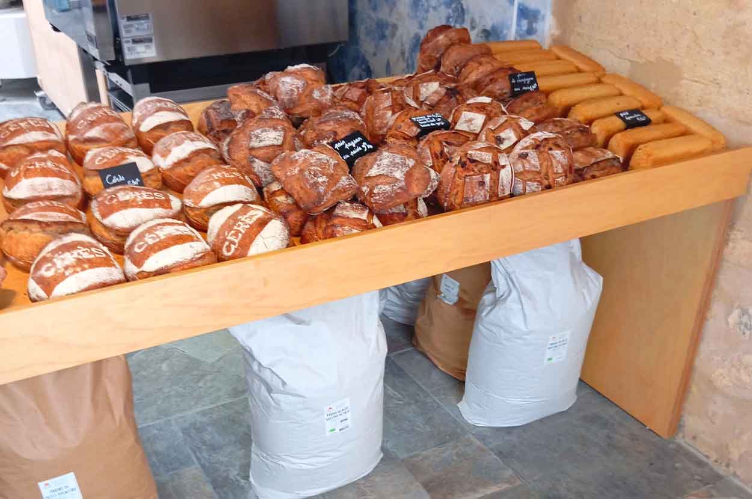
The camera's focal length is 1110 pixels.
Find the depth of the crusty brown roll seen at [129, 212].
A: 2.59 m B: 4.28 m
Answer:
A
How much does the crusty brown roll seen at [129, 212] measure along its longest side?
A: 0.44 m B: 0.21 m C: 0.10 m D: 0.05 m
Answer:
B
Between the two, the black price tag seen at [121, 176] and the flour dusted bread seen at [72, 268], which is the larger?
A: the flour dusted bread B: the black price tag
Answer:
A
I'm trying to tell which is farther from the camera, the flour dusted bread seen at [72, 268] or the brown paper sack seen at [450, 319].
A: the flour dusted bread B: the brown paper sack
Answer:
B
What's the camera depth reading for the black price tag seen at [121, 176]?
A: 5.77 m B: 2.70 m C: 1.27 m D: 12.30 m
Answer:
B
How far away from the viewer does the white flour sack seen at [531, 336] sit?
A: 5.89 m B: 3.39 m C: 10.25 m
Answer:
B
